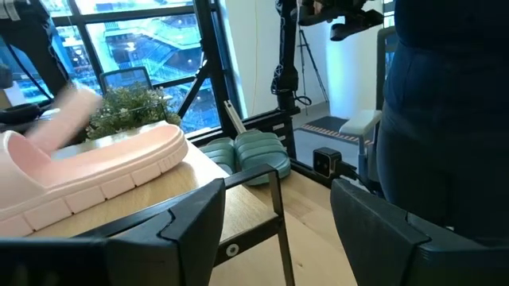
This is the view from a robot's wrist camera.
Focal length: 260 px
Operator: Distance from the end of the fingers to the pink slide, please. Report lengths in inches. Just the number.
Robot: 7.2
